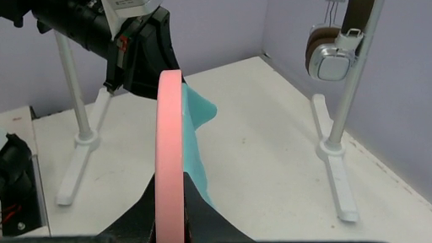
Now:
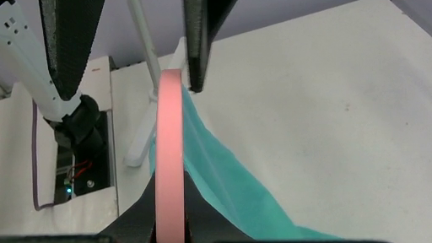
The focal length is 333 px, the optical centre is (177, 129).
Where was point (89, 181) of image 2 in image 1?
[19, 224]
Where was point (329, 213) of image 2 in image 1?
[240, 223]
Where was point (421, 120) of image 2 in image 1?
[295, 146]
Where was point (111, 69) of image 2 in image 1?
[32, 118]
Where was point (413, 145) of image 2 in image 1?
[293, 165]
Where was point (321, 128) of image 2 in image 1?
[225, 158]
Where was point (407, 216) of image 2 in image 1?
[295, 217]
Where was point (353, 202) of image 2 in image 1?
[257, 212]
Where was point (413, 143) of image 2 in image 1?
[292, 164]
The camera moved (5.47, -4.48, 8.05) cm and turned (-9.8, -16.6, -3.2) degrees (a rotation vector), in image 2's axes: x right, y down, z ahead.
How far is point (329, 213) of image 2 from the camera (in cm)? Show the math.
Same point in image 1: (240, 223)
Lens distortion: small
Without the rotation = (240, 223) rotated by (9.8, 16.6, 3.2) degrees = (340, 176)
Disparity in y = 176 - 213 = -37 px
Pixels from centre = 176 - 129 = 47 px
Depth = (focal length * move down - pixels from centre * move ahead) / disparity = (333 * (-4.48) - 47 * 8.05) / (-37) = (-1491.84 - 378.35) / (-37) = -1870.19 / (-37) = 50.5 cm
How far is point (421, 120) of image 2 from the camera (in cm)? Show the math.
Same point in image 1: (295, 146)
Lens distortion: too large to triangulate
Estimated depth: about 57.9 cm
